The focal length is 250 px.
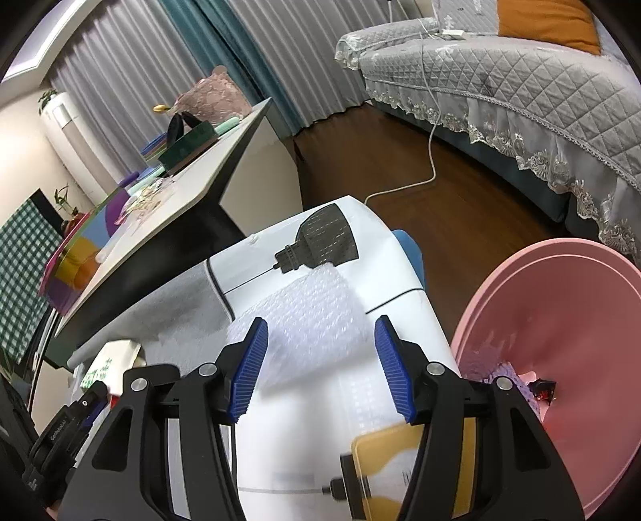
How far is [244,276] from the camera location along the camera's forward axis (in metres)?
0.199

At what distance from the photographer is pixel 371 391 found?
11.1 centimetres

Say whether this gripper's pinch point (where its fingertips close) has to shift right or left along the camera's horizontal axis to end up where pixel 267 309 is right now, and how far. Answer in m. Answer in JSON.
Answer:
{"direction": "left", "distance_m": 0.036}

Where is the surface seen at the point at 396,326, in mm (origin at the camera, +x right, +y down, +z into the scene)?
(41, 34, 126)

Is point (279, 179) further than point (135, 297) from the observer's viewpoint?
Yes

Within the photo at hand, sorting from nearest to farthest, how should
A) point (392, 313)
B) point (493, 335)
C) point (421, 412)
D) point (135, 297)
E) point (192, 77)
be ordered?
point (421, 412) → point (392, 313) → point (493, 335) → point (135, 297) → point (192, 77)

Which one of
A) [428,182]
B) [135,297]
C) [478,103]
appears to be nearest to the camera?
[135,297]

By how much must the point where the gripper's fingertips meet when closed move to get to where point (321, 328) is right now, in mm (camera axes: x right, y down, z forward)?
(0, 1, 9)

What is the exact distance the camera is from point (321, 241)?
0.182 m

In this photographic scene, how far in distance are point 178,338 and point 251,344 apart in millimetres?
178

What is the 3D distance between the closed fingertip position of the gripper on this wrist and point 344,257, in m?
0.059

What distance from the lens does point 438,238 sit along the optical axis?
0.552 meters

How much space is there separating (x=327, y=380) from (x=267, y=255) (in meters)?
0.110

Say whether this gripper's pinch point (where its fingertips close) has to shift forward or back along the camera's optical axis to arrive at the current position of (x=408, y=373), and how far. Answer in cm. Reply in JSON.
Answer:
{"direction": "back", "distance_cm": 5.4}

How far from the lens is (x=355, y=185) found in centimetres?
86.7

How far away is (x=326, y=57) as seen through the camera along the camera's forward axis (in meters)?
1.385

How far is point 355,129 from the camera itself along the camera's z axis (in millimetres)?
1306

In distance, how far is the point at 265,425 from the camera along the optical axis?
0.127m

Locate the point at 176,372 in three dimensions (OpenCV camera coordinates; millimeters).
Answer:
(-129, 97, 177)

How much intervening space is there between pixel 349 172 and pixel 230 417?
3.270 feet

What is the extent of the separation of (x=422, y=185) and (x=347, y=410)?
0.742 meters

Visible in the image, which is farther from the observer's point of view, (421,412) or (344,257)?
(344,257)

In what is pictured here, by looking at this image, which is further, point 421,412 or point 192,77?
point 192,77

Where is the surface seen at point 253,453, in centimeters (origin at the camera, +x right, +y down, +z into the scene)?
(-4.2, 12.0, 11.6)

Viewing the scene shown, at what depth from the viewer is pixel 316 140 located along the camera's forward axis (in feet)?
4.739

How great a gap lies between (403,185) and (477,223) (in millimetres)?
298
